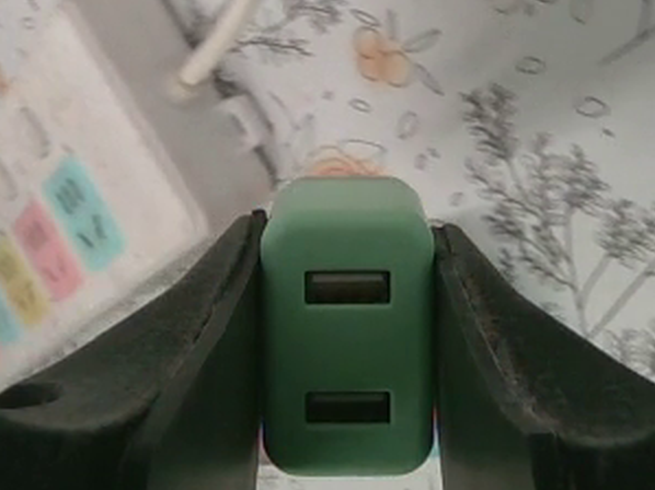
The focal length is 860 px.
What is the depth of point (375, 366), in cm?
12.4
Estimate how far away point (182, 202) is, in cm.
23.5
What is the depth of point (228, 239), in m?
0.130
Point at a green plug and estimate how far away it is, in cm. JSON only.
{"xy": [349, 241], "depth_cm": 12.4}
